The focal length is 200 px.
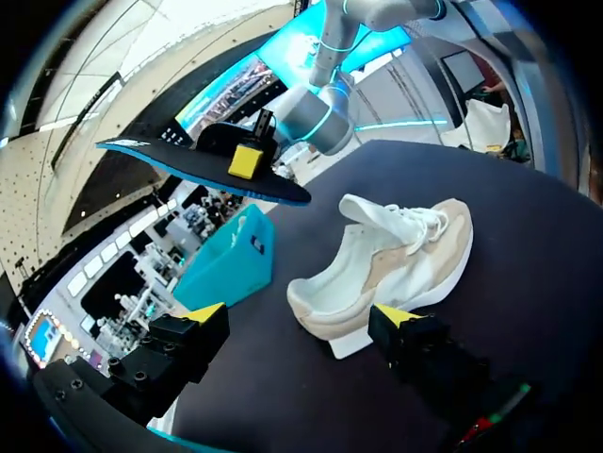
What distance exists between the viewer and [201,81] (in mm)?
4766

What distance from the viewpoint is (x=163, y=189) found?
22.257 feet

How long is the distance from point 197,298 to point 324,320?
0.46m

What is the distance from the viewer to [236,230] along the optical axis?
816 mm

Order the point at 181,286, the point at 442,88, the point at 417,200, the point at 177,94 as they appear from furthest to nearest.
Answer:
the point at 177,94, the point at 442,88, the point at 181,286, the point at 417,200

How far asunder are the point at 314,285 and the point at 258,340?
0.688 ft

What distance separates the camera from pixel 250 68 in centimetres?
504.3

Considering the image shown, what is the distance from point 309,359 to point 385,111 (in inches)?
197.13

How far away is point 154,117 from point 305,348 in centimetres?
776.6

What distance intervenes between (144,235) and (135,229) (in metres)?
0.43

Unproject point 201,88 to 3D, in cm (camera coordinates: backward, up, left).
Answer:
(-511.9, 510.7, 351.8)

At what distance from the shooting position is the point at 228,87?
535.3 centimetres

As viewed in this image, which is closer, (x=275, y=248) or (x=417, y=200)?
(x=417, y=200)

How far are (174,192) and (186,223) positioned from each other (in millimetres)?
1567

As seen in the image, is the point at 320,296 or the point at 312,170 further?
the point at 312,170

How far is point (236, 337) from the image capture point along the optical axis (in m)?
0.40

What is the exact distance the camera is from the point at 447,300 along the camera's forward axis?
191mm

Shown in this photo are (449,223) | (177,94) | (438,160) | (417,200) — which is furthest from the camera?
(177,94)

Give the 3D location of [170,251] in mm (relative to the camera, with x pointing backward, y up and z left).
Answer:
(-6148, -735, 4718)

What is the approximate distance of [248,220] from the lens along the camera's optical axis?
2.022 feet

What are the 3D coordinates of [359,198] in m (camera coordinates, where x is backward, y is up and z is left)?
(-0.188, 0.032, -0.059)

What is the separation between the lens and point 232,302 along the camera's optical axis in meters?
0.52
